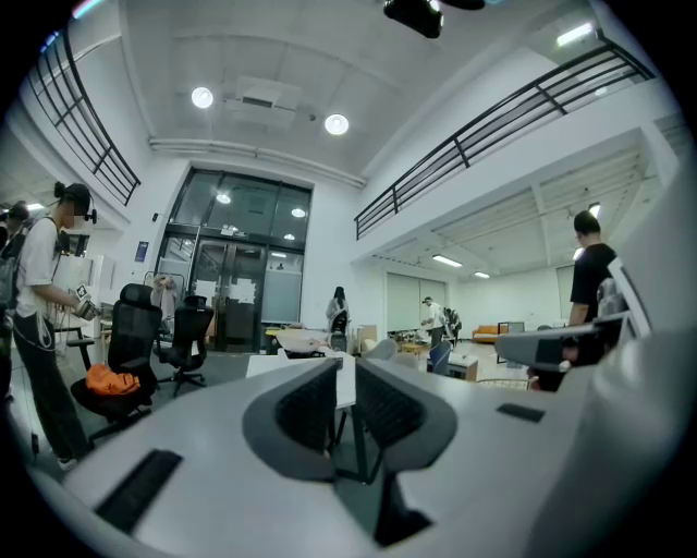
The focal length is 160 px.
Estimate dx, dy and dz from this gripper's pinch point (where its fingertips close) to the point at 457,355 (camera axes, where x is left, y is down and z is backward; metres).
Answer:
(-1.372, 0.910, -1.568)

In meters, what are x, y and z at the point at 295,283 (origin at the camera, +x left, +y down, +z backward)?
(1.179, 0.147, -3.776)

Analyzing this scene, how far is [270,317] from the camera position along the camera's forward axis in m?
3.411

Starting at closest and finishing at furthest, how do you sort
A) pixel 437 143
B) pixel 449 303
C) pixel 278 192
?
pixel 437 143 → pixel 278 192 → pixel 449 303

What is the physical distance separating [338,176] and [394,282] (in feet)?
11.405

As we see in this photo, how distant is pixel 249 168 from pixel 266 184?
61.5cm

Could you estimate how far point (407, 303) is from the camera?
4.903m

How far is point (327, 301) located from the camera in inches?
146.57

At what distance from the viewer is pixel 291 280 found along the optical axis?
3744 millimetres

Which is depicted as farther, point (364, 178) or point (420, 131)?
point (364, 178)

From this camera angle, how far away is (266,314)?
11.102 ft

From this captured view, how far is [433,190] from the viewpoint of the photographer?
207.7 cm

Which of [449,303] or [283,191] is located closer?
[283,191]

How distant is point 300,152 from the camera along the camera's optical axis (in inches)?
146.12

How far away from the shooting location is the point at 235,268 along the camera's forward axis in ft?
10.612

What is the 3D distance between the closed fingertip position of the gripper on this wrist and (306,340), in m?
0.706

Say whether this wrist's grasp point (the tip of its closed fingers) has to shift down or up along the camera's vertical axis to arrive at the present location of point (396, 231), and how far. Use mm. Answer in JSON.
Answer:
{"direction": "up", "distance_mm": 860}

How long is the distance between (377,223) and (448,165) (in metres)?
1.887

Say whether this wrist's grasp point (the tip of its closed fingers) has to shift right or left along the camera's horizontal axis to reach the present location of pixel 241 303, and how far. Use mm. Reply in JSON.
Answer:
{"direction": "left", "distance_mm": 2258}

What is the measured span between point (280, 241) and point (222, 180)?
243.0 centimetres

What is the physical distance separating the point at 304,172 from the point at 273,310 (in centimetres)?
368.8

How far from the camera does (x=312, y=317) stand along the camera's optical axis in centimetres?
350.6

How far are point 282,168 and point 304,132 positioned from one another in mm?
1104

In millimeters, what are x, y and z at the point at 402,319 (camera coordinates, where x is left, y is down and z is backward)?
(-1705, 1272, -4708)

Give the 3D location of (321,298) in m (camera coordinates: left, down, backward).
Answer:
(0.542, 0.464, -3.683)

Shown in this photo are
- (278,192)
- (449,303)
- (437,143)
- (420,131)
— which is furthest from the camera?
(449,303)

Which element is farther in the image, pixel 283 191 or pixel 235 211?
pixel 283 191
